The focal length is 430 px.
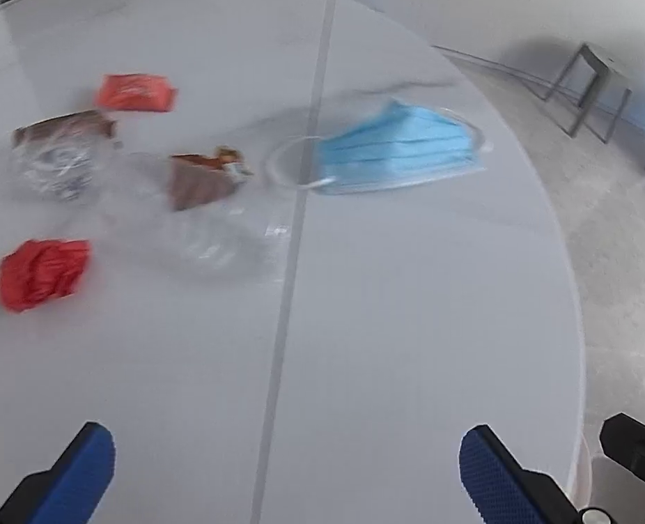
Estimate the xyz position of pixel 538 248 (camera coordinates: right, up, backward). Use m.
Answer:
(0.192, 0.017, -0.350)

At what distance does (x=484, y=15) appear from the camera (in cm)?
180.0

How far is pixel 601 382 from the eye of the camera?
1.127m

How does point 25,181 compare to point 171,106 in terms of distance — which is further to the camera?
point 171,106

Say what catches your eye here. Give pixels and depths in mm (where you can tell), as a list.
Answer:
- crumpled red wrapper (44, 274): 244 mm
- white oval table (364, 385): 265 mm
- blue face mask (399, 148): 346 mm
- orange packet (139, 93): 378 mm
- crushed clear plastic bottle (197, 232)

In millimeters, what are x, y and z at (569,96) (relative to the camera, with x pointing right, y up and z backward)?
(1435, 996, -2067)

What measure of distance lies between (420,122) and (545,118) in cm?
194.6

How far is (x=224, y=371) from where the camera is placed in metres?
0.258

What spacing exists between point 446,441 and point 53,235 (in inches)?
13.06

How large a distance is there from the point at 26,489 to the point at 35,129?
0.363 meters

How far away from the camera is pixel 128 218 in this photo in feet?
1.033

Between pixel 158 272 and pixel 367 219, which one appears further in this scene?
pixel 367 219

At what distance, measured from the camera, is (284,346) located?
27.3 cm

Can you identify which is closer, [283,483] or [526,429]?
[283,483]

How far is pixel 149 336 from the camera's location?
264 millimetres

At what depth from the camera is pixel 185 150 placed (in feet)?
1.187

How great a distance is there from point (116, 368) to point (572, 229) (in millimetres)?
1661

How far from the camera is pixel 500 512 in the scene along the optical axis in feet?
0.266
